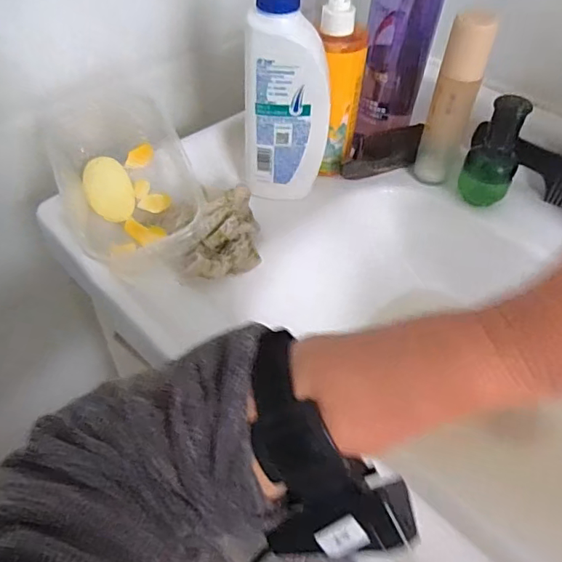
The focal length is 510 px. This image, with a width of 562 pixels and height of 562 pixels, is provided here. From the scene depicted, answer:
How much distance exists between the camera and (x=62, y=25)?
472 millimetres

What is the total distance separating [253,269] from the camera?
0.481m

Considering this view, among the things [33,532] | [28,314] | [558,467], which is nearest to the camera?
[33,532]

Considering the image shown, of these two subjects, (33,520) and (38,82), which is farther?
(38,82)

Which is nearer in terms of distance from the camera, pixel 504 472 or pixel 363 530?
pixel 363 530

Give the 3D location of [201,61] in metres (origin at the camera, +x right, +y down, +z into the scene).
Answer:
(-0.095, -0.259, 0.600)

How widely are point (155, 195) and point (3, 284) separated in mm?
260

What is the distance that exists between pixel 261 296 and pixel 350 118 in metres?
0.206

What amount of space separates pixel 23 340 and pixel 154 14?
0.418 m

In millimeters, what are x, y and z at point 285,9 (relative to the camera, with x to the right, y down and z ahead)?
(2, -221, 416)

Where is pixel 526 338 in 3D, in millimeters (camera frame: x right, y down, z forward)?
(96, 22, 204)

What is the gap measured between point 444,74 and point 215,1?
27.3 centimetres

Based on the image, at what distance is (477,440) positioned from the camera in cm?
47.6

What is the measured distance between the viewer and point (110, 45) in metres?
0.513

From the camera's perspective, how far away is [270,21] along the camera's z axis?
16.50 inches

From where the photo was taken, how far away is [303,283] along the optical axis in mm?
495

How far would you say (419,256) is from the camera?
518mm

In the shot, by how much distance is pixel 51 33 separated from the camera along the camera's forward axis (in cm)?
46.9

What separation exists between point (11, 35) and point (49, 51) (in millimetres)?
34

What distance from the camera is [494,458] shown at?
467 mm

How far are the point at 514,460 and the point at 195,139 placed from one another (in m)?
0.438

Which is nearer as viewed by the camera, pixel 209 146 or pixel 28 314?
pixel 209 146

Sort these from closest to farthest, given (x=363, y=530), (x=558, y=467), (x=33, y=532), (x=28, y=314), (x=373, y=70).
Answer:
(x=33, y=532), (x=363, y=530), (x=558, y=467), (x=373, y=70), (x=28, y=314)
